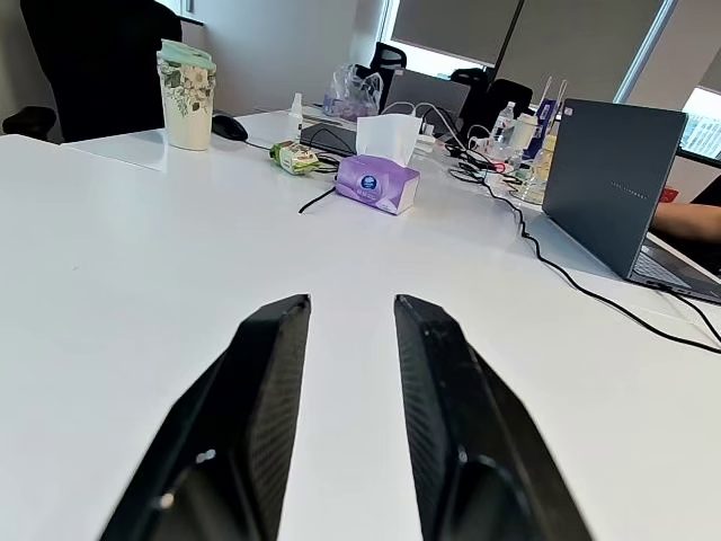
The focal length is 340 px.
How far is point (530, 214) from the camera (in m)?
0.791
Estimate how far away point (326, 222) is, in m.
0.499
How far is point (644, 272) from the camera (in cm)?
56.6
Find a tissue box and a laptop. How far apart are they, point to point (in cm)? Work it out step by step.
Tissue box: at (374, 180), depth ≈ 56.1 cm
Laptop: at (616, 194), depth ≈ 54.5 cm
Offset in the image plane ≈ 38.7 cm
Depth offset = 56.1 − 54.5 = 1.6 cm
Total distance = √(offset in the image plane² + depth offset²) = √(38.7² + 1.6²) = 38.7 cm
